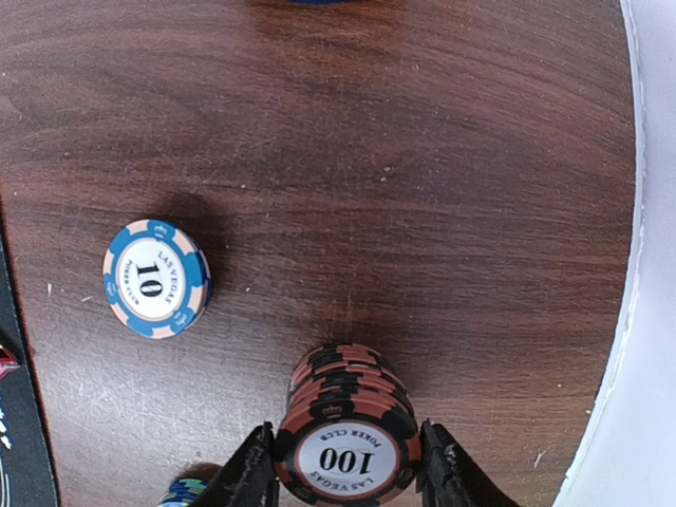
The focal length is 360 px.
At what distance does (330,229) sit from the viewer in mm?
119

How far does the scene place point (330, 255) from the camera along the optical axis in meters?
0.120

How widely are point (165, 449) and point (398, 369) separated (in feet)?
0.345

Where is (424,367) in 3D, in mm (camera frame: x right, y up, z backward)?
(29, -42, -122)

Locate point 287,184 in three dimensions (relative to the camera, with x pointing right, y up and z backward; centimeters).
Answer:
(-1.9, 2.2, -11.8)

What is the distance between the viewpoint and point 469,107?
0.116m

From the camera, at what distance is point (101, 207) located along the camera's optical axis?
118mm

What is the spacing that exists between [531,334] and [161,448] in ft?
0.523

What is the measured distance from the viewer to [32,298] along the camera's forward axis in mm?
120

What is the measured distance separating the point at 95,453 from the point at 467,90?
0.227 metres

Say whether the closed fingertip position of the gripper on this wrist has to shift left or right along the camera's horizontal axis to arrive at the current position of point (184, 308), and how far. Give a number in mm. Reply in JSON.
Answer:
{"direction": "left", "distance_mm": 53}

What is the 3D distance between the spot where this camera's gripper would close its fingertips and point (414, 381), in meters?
0.040

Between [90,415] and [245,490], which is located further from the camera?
[90,415]

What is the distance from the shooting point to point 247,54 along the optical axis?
0.115 metres

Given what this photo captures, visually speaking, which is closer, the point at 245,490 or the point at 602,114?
the point at 245,490

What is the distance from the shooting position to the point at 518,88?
4.57 inches

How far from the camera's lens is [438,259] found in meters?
0.120

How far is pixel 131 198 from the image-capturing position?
4.63 inches

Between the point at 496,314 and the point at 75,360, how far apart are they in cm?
17.5

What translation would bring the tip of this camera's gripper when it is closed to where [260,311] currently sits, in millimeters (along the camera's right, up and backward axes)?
(-30, 34, -28)

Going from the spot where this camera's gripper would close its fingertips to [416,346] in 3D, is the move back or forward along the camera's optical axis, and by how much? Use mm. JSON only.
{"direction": "forward", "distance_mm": 30}

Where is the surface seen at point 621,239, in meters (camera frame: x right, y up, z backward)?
(0.118, 0.005, -0.120)

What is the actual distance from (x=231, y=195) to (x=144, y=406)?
9.4 cm

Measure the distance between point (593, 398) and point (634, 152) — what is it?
4.38 inches

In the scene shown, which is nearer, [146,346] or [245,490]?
[245,490]
